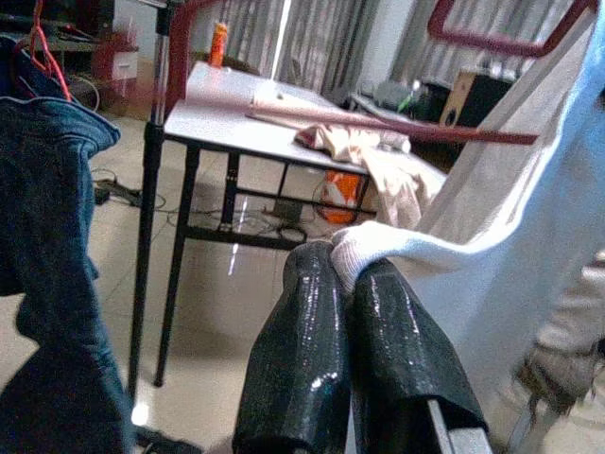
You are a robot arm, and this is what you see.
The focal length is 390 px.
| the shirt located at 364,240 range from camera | 8.1 cm |
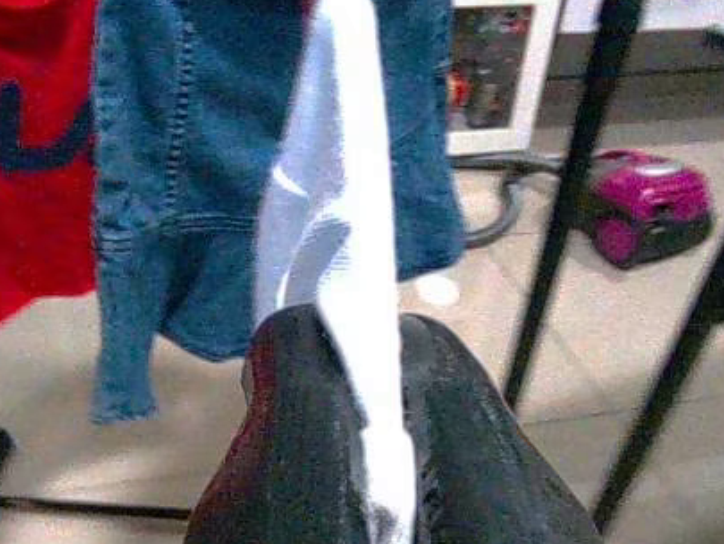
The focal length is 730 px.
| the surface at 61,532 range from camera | 93.2 cm |
